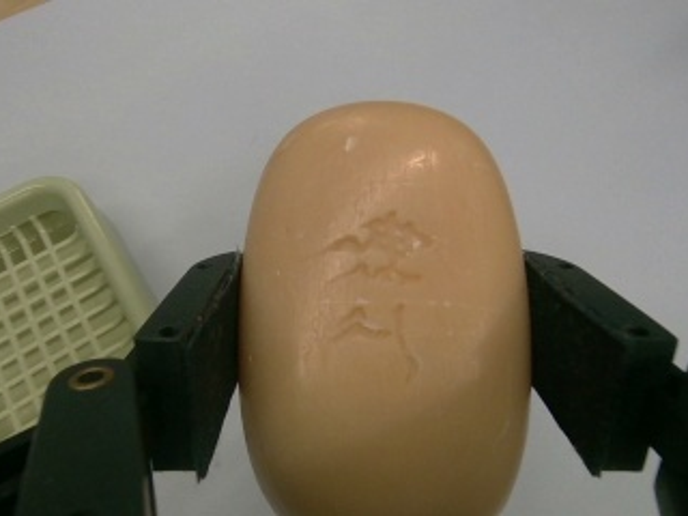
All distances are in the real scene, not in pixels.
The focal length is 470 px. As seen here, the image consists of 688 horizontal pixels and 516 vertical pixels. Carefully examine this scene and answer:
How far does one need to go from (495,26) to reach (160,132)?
0.217 m

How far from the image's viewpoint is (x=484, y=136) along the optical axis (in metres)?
0.252

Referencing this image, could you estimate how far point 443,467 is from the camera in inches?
2.91

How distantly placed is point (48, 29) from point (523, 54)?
1.001ft

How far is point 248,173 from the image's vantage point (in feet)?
0.789

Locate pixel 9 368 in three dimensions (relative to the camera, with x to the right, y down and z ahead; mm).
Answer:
(-127, 42, 172)

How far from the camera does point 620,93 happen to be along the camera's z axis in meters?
0.268

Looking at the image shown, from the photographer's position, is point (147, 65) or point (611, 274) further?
point (147, 65)

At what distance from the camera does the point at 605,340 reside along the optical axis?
0.070 meters

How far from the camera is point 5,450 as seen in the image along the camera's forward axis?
0.060m

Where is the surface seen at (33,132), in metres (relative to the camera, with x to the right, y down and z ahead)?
(-0.174, -0.071, 0.254)

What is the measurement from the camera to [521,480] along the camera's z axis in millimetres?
171

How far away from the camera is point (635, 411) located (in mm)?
68

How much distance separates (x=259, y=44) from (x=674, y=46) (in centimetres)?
25.4

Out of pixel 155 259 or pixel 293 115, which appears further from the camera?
pixel 293 115

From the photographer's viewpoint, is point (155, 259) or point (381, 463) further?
point (155, 259)

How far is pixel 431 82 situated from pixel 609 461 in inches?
9.52

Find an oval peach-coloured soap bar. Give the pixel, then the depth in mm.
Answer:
[383, 312], 77 mm
